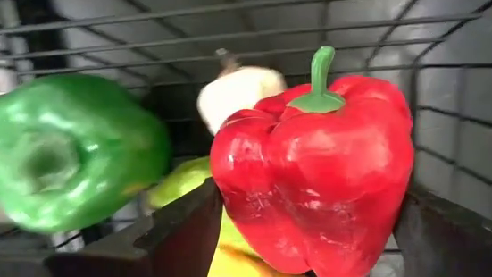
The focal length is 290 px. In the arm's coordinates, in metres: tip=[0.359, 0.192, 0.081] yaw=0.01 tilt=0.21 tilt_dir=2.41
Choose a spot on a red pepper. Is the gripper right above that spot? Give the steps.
Red pepper: pixel (313, 173)
Where the gripper would land: (306, 190)
Gap right in the picture ≈ 0.003 m
Gap up in the picture ≈ 0.017 m
Picture right, in the arm's axes = (cos(yaw), sin(yaw)) = (cos(0.01), sin(0.01)) = (1.000, 0.010)
Picture up, in the arm's axes = (-sin(yaw), cos(yaw)) = (-0.010, 1.000)
Move = gap right × picture right + gap up × picture up = 0.003 × (1.000, 0.010) + 0.017 × (-0.010, 1.000) = (0.003, 0.017) m
Target = tip + move = (0.359, 0.192) + (0.003, 0.017) = (0.362, 0.209) m
Distance to move = √(0.003² + 0.017²) = 0.017 m
Lined up (within 0.02 m)? 0.017 < 0.02, so yes
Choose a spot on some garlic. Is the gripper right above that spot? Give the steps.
Garlic: pixel (237, 89)
Where the gripper would land: (306, 190)
Gap right in the picture ≈ -0.038 m
Gap up in the picture ≈ 0.035 m
Picture right, in the arm's axes = (cos(yaw), sin(yaw)) = (cos(0.01), sin(0.01)) = (1.000, 0.010)
Picture up, in the arm's axes = (-sin(yaw), cos(yaw)) = (-0.010, 1.000)
Move = gap right × picture right + gap up × picture up = -0.038 × (1.000, 0.010) + 0.035 × (-0.010, 1.000) = (-0.038, 0.035) m
Target = tip + move = (0.359, 0.192) + (-0.038, 0.035) = (0.321, 0.227) m
Distance to move = √((-0.038)² + 0.035²) = 0.052 m
Lined up (within 0.02 m)? 0.052 ≥ 0.02, so no
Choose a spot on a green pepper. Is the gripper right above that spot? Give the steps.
Green pepper: pixel (63, 146)
Where the gripper would land: (306, 190)
Gap right in the picture ≈ -0.106 m
Gap up in the picture ≈ 0.012 m
Picture right, in the arm's axes = (cos(yaw), sin(yaw)) = (cos(0.01), sin(0.01)) = (1.000, 0.010)
Picture up, in the arm's axes = (-sin(yaw), cos(yaw)) = (-0.010, 1.000)
Move = gap right × picture right + gap up × picture up = -0.106 × (1.000, 0.010) + 0.012 × (-0.010, 1.000) = (-0.106, 0.011) m
Target = tip + move = (0.359, 0.192) + (-0.106, 0.011) = (0.253, 0.203) m
Distance to move = √((-0.106)² + 0.011²) = 0.107 m
Lined up (within 0.02 m)? 0.107 ≥ 0.02, so no
